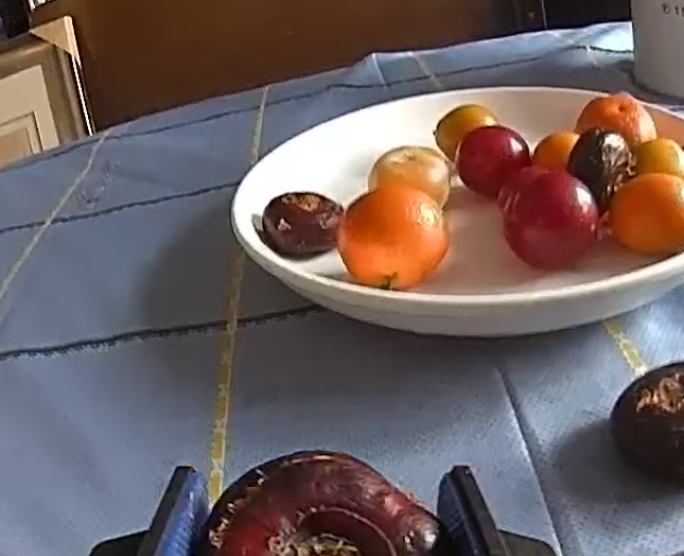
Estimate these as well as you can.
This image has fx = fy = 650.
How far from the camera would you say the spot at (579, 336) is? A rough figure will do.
about 24 centimetres
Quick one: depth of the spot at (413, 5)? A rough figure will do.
about 114 centimetres
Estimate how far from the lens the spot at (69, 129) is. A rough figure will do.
about 110 centimetres
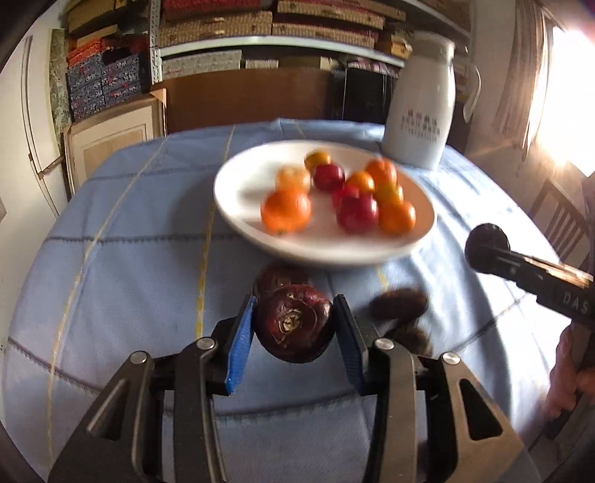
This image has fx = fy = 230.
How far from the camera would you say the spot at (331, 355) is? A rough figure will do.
about 15 centimetres
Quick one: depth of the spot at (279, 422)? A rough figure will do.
about 11 centimetres
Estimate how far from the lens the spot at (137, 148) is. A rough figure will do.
about 40 centimetres
